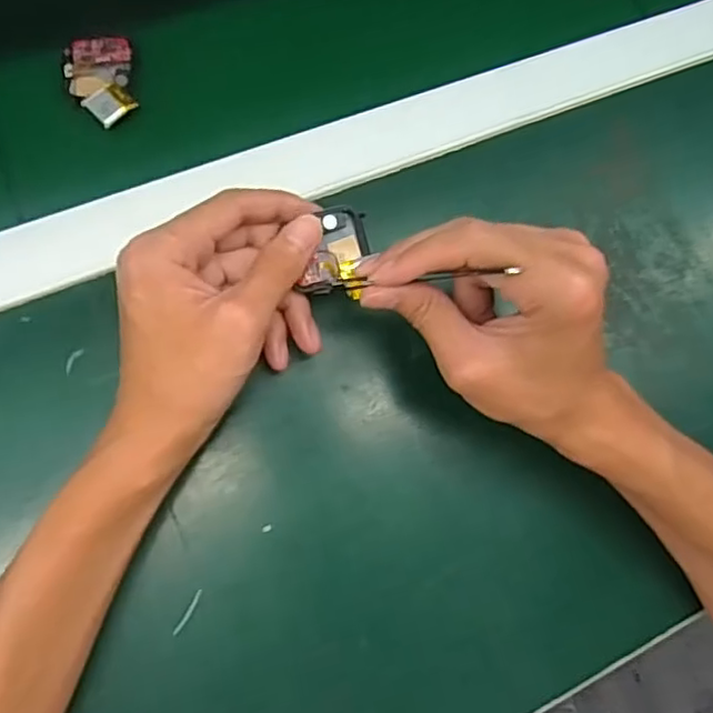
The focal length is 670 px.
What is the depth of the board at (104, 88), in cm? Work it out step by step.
Opposite edges: (106, 36), (106, 129)
Physical size: about 5.2 cm
Size in the image = 129 - 36 = 93 px
Distance = focal length * physical size / size in the image = 670 * 5.2 / 93 = 37.5 cm
